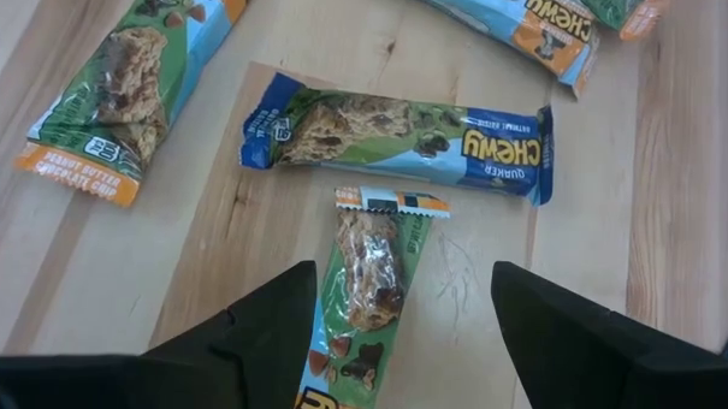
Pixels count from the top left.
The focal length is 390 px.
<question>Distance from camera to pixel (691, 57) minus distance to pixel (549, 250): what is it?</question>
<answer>My estimate is 1.4 in.</answer>
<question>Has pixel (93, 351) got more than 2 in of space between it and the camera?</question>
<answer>yes</answer>
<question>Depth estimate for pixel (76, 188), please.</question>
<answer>Around 5.7 in.</answer>
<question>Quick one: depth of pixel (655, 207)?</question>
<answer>Its depth is about 6.8 in.</answer>
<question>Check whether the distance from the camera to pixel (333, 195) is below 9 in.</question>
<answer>yes</answer>
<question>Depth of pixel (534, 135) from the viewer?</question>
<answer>It's about 6.2 in away.</answer>
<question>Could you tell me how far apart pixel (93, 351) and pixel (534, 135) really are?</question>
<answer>Approximately 7.2 in.</answer>
